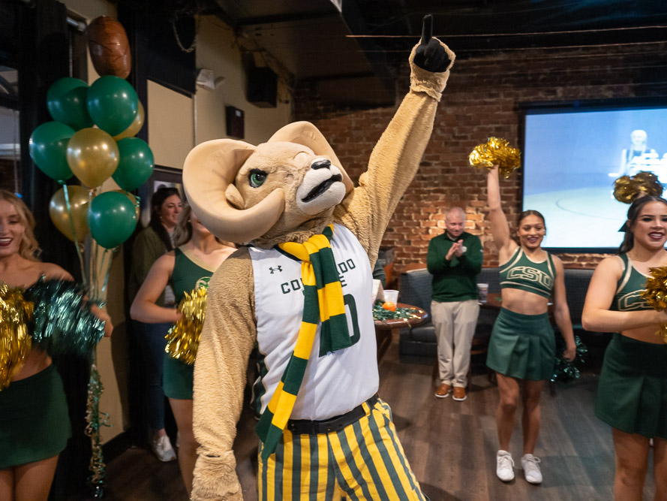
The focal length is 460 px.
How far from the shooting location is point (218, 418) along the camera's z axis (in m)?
1.20

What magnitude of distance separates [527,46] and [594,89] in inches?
36.1

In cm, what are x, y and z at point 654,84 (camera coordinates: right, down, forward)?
(360, -186, 521)

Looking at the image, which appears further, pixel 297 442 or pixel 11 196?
pixel 11 196

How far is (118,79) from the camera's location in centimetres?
233

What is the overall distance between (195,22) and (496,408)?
12.8ft

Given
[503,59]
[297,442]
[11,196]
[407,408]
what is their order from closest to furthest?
[297,442] < [11,196] < [407,408] < [503,59]

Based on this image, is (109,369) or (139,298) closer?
(139,298)

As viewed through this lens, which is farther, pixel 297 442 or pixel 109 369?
pixel 109 369

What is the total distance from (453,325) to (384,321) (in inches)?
46.9

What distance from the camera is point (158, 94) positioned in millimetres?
3296

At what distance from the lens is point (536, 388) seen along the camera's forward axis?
2595 mm

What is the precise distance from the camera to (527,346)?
2.59 metres

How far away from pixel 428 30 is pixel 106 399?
280 cm

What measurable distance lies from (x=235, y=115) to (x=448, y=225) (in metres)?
2.25

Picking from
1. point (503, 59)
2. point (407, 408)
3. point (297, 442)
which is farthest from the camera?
point (503, 59)

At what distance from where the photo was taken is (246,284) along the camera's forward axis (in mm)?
1273

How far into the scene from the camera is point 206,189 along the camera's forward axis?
1.26 meters

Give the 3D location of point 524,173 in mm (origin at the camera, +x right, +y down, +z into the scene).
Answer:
(2253, -913, 5494)

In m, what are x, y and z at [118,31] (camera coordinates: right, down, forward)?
(-1.10, -1.12, 2.38)

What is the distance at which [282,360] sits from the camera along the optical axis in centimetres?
127

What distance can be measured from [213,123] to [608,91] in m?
4.44

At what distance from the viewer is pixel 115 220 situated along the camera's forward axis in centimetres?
228
